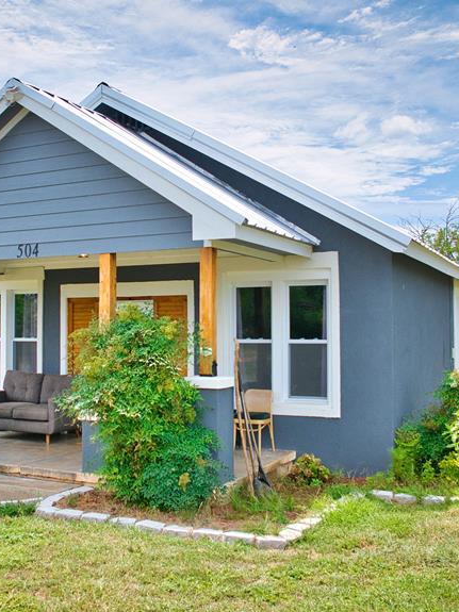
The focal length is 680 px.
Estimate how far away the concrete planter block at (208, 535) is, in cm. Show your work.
Endpoints: (192, 532), (223, 537)
True size ~ 25.1 cm
Size in pixels = sqrt((223 - 192)**2 + (537 - 532)**2) = 31 px
Distance = focal length * true size / size in pixels = 680 * 25.1 / 31 = 550.6 cm
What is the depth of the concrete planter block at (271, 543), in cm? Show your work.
Endpoints: (256, 542), (289, 543)
True size ~ 25.2 cm
Size in pixels = sqrt((289 - 256)**2 + (543 - 542)**2) = 33 px
Distance = focal length * true size / size in pixels = 680 * 25.2 / 33 = 519.3 cm
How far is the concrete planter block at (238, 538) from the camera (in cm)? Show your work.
Endpoints: (225, 536), (256, 539)
True size ~ 24.1 cm
Size in pixels = sqrt((256 - 225)**2 + (539 - 536)**2) = 31 px
Distance = focal length * true size / size in pixels = 680 * 24.1 / 31 = 528.6 cm
